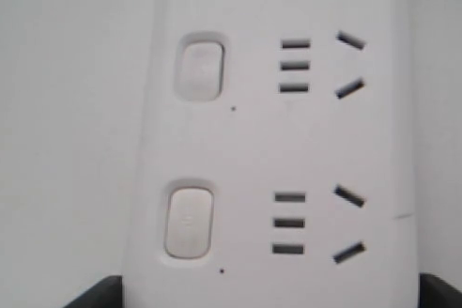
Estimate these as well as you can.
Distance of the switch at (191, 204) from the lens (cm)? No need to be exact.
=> 11 cm
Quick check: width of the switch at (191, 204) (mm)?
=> 11 mm
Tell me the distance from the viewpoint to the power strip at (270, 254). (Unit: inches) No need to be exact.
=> 4 in
